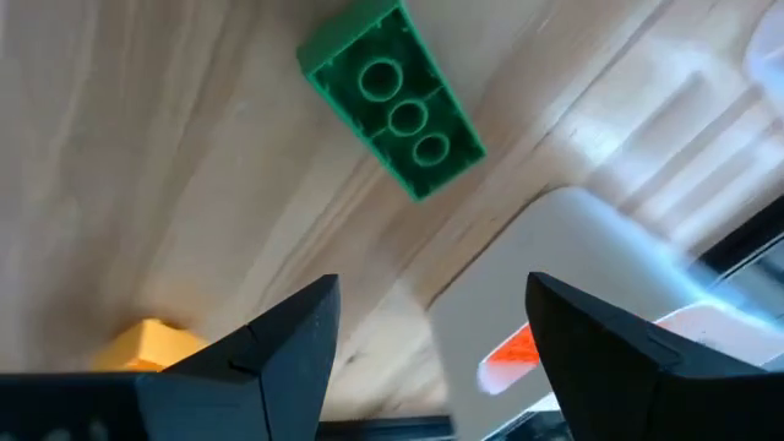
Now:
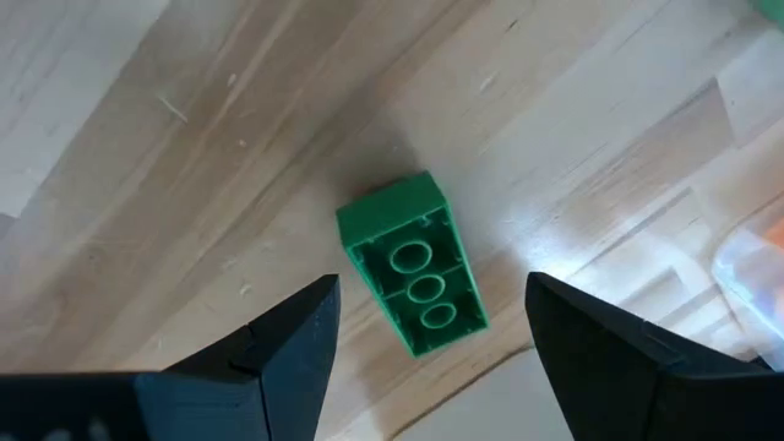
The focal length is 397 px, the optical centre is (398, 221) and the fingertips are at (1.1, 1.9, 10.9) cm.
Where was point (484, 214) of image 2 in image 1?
[460, 36]
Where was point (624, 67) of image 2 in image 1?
out of view
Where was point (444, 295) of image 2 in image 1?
[429, 124]
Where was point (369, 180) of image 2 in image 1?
[323, 7]
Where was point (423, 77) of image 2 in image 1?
out of view
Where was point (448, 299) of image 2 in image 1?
[436, 128]
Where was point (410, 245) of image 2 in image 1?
[374, 65]
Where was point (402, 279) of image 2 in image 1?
[382, 112]
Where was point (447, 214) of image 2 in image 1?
[404, 17]
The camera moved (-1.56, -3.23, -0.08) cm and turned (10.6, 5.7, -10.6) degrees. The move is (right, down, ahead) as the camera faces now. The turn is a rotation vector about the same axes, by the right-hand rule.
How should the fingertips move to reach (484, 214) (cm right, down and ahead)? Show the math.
Match in image 1: (460, 36)
Lens distortion: small
Corrected for the turn = (460, 36) rotated by (-10.6, -5.7, 10.6) degrees = (442, 130)
Parallax in y = 130 - 214 = -84 px
Pixels from centre = 130 - 221 = -91 px
Depth = (focal length * move down - pixels from centre * move ahead) / parallax = (397 * (-3.23) - (-91) * (-0.08)) / (-84) = (-1282.31 - 7.28) / (-84) = -1289.59 / (-84) = 15.4 cm
Right of the camera = (x - centre x) * depth / focal length = (484 - 398) * 15.4 / 397 = 3.3 cm
Down from the camera = (y - centre y) * depth / focal length = (214 - 221) * 15.4 / 397 = -0.3 cm
Offset = (right, down, depth) - fingertips = (3.3, -0.3, 15.4) - (1.1, 1.9, 10.9) = (2.2, -2.2, 4.5) cm
Is that point where the fingertips would close? no
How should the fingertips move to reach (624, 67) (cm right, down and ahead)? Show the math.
Match in image 1: out of view, so can't triangulate
Estimated depth ≈ 12.6 cm
Right of the camera = (x - centre x) * depth / focal length = (624 - 398) * 12.6 / 397 = 7.2 cm
Down from the camera = (y - centre y) * depth / focal length = (67 - 221) * 12.6 / 397 = -4.9 cm
Offset = (right, down, depth) - fingertips = (7.2, -4.9, 12.6) - (1.1, 1.9, 10.9) = (6.1, -6.8, 1.7) cm
Is that point where the fingertips would close? no
